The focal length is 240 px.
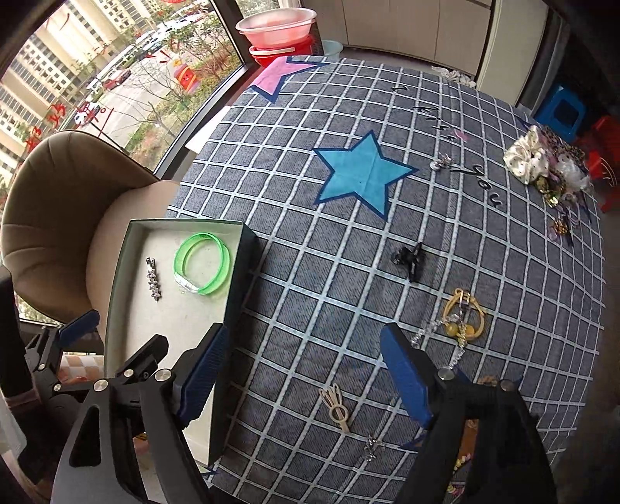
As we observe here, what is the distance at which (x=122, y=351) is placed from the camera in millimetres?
278

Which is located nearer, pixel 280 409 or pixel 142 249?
pixel 280 409

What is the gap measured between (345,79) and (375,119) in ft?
0.433

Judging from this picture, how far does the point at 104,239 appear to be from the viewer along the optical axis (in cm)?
53.3

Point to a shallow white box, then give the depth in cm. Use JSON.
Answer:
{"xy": [120, 271], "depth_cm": 28.5}

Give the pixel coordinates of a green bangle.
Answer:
(202,264)

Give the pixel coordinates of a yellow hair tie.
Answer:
(463, 316)

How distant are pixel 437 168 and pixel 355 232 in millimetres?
141

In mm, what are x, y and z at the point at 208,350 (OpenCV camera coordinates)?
(-41, 37, 91)

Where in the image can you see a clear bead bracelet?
(462, 351)

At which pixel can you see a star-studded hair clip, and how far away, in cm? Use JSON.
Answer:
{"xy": [153, 278], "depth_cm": 28.5}

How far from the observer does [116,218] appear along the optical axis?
1.773ft

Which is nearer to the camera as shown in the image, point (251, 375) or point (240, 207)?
point (251, 375)

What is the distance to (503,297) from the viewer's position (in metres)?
0.201

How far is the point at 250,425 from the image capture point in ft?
0.738

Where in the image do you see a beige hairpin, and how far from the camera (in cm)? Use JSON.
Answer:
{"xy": [336, 407], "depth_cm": 21.3}

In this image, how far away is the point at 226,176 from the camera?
0.315m

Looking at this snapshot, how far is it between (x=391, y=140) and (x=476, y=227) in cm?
16.0

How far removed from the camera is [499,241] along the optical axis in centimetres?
21.6

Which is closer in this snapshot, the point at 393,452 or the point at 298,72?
the point at 393,452

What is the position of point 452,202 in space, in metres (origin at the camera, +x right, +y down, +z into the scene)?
(0.178, -0.074, 0.241)

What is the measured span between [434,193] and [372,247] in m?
0.109

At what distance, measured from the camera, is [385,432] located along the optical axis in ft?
0.642
